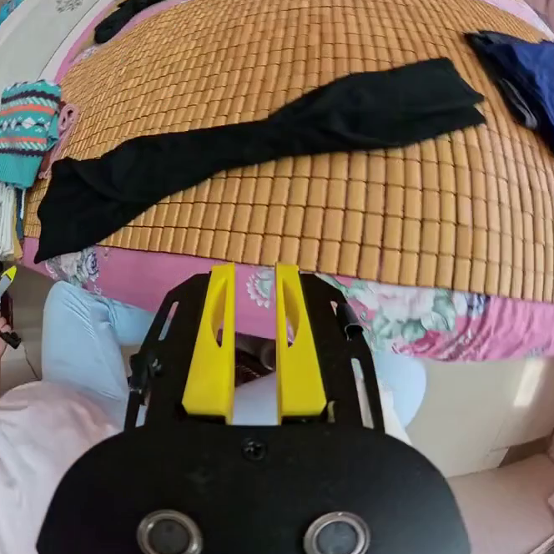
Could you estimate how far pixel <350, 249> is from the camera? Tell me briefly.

It's 23.6 centimetres away.

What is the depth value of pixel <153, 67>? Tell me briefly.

Looks like 32.8 centimetres.

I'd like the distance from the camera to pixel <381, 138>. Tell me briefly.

It's about 22.0 centimetres away.

